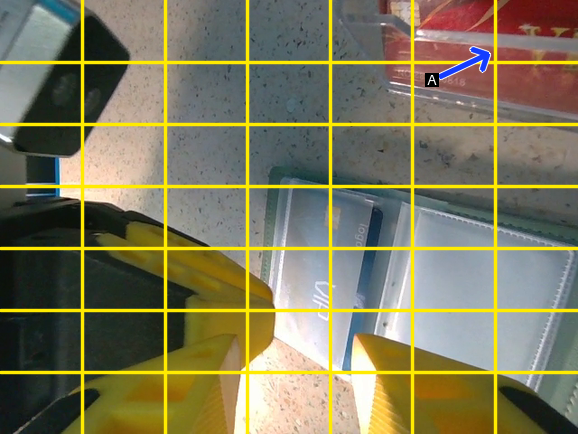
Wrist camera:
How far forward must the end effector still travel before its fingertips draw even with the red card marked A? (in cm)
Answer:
5.0 cm in the pointing direction.
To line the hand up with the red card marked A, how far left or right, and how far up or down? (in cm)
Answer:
Just 5.8 cm to the right and 7.0 cm up.
